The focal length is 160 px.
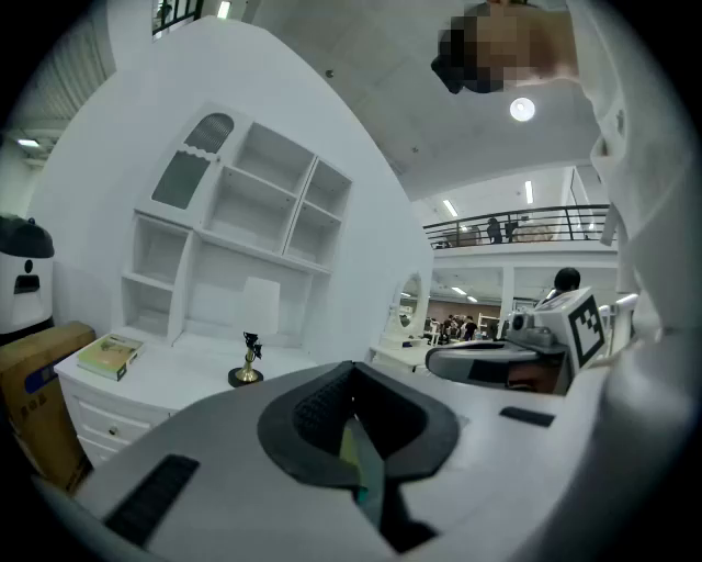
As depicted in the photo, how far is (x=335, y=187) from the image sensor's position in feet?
3.583

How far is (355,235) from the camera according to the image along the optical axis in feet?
4.272

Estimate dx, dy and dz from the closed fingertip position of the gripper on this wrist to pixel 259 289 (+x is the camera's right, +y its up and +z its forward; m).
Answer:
(-0.307, 0.025, 0.389)

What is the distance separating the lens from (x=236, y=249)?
77.7 cm

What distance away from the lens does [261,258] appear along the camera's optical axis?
0.893 m

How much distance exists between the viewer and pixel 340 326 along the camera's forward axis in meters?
1.256

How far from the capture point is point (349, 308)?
4.274 feet

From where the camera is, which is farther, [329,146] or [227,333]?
[329,146]

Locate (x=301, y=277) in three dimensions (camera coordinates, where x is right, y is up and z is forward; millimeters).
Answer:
(-335, 22, 1079)

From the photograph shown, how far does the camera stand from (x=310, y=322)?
0.990 meters

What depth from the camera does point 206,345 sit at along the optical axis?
62.7cm

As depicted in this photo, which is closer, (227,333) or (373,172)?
(227,333)

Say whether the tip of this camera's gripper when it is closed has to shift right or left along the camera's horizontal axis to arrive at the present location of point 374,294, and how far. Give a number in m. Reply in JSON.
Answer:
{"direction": "right", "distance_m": 0.204}

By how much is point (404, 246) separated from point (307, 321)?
1.307 meters

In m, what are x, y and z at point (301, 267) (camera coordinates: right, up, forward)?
(-0.284, 0.075, 0.913)

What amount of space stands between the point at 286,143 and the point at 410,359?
179.6 cm

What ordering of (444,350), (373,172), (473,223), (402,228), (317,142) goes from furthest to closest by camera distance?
(473,223) → (402,228) → (373,172) → (317,142) → (444,350)

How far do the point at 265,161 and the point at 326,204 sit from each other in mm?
515

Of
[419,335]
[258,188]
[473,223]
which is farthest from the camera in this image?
[473,223]

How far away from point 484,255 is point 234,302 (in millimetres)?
4626

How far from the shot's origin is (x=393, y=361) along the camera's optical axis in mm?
1316

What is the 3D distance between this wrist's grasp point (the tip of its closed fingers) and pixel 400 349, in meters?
1.650

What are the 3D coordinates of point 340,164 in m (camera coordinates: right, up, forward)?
(-0.087, 0.952, 1.190)

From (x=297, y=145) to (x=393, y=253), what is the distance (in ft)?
4.078

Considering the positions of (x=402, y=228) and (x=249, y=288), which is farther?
(x=402, y=228)

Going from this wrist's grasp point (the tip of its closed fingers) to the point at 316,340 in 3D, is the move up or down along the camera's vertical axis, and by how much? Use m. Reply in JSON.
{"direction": "down", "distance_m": 0.290}

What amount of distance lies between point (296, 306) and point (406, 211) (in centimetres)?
159.7
